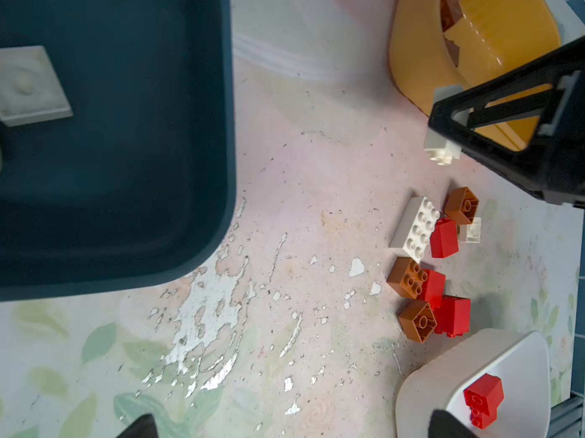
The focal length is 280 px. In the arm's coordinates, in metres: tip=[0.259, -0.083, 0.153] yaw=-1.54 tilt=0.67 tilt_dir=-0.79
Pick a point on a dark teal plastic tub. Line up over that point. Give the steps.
Dark teal plastic tub: at (104, 208)
Where the gripper would land: (199, 320)
Gap right in the picture: about -0.059 m
Gap up in the picture: about 0.076 m
Picture right, in the arm's axes = (cos(yaw), sin(yaw)) = (cos(-1.54), sin(-1.54)) = (0.031, -1.000)
Picture up, in the arm's axes = (-sin(yaw), cos(yaw)) = (1.000, 0.031)
Move = gap right * picture right + gap up * picture up = -0.059 * (0.031, -1.000) + 0.076 * (1.000, 0.031) = (0.074, 0.061) m
Goal = tip + move = (0.259, -0.083) + (0.074, 0.061) = (0.333, -0.022) m
Distance to move = sqrt(0.074^2 + 0.061^2) = 0.096 m
Already lined up (within 0.02 m)? 0.096 >= 0.02, so no
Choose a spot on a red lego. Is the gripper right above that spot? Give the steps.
Red lego: at (444, 247)
Where the gripper would land: (199, 320)
Gap right in the picture: about 0.280 m
Gap up in the picture: about 0.052 m
Picture right, in the arm's axes = (cos(yaw), sin(yaw)) = (cos(-1.54), sin(-1.54)) = (0.031, -1.000)
Picture up, in the arm's axes = (-sin(yaw), cos(yaw)) = (1.000, 0.031)
Move = gap right * picture right + gap up * picture up = 0.280 * (0.031, -1.000) + 0.052 * (1.000, 0.031) = (0.061, -0.278) m
Goal = tip + move = (0.259, -0.083) + (0.061, -0.278) = (0.320, -0.361) m
Distance to move = sqrt(0.061^2 + (-0.278)^2) = 0.285 m
Lined up (within 0.02 m)? 0.285 >= 0.02, so no
